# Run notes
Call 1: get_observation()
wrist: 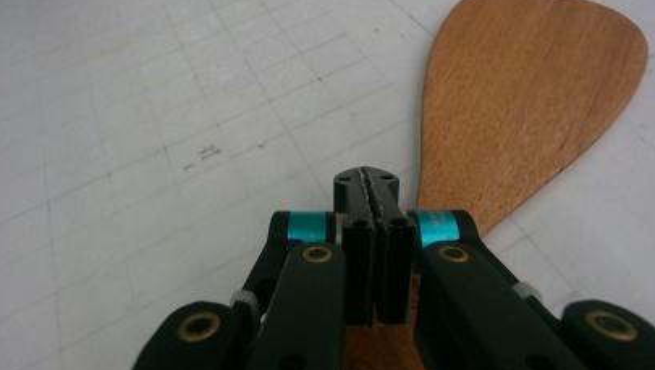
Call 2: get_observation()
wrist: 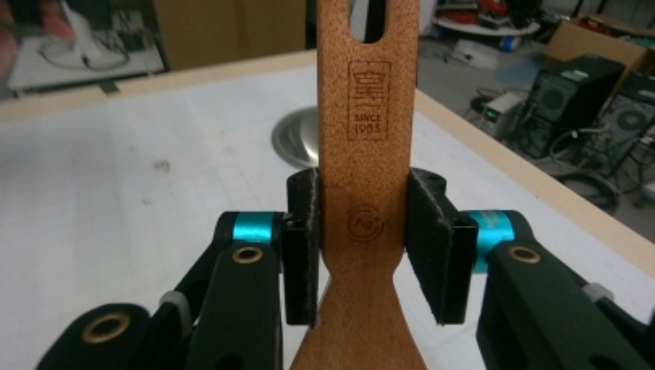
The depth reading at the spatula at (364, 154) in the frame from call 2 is 0.091 m.
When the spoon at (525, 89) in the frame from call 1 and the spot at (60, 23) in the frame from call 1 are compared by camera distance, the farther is the spot at (60, 23) in the frame from call 1.
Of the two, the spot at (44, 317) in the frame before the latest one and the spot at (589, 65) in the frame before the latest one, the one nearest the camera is the spot at (44, 317) in the frame before the latest one.
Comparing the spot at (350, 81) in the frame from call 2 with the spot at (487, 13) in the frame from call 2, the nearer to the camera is the spot at (350, 81) in the frame from call 2.
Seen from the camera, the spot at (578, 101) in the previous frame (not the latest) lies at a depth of 0.130 m.
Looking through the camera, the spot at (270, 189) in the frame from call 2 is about 0.351 m away.
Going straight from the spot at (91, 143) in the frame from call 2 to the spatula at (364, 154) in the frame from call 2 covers 0.422 m.
